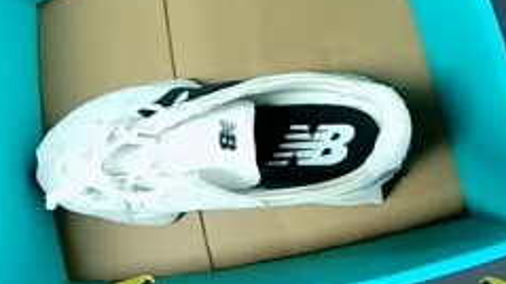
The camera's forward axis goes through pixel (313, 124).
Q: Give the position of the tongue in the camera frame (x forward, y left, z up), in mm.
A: (263, 64, -14)
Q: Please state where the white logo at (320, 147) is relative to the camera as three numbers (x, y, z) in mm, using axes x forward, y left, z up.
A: (306, -1, -16)
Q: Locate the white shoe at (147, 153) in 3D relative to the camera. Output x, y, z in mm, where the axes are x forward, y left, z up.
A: (271, 111, -19)
